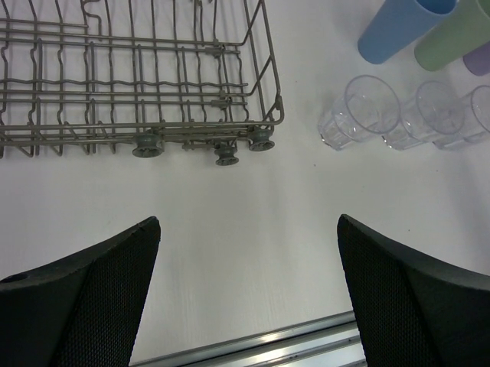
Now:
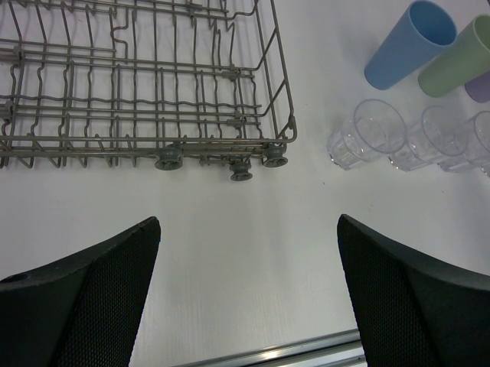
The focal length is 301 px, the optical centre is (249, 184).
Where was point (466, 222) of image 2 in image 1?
[460, 201]
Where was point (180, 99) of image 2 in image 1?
[160, 79]
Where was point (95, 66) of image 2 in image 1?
[66, 44]
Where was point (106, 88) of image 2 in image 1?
[79, 68]
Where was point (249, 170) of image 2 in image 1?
[235, 154]
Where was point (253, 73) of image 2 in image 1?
[239, 48]
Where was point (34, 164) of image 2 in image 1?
[5, 154]
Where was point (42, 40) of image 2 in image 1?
[4, 16]
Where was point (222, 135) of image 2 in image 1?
[206, 117]
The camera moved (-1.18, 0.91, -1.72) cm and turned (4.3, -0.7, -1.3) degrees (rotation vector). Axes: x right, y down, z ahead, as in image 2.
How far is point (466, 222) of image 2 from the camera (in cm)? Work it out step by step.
In image 1: (460, 201)
Lens distortion: small
With the camera's turn undone = (460, 201) rotated by (-4.3, 0.7, 1.3) degrees = (466, 229)
Shift in y = 229 - 222 = 7 px, too small to triangulate
Estimated depth ≈ 50.0 cm
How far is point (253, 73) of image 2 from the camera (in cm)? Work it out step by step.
In image 1: (239, 48)
Lens distortion: small
With the camera's turn undone = (239, 48) rotated by (-4.3, 0.7, 1.3) degrees = (246, 74)
Shift in x = 246 - 253 = -7 px, too small to triangulate
Estimated depth ≈ 48.3 cm
